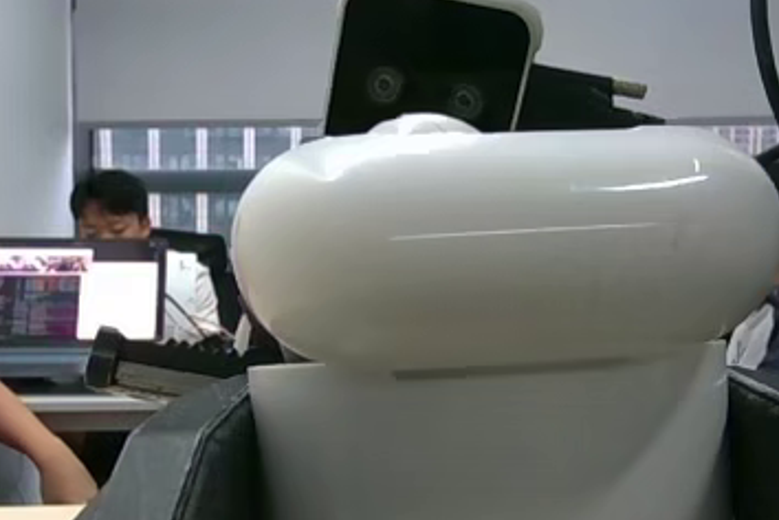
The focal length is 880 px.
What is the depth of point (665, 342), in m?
0.085
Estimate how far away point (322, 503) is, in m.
0.089
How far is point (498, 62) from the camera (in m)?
0.195
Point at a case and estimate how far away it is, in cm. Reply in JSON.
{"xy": [496, 384], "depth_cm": 8.6}
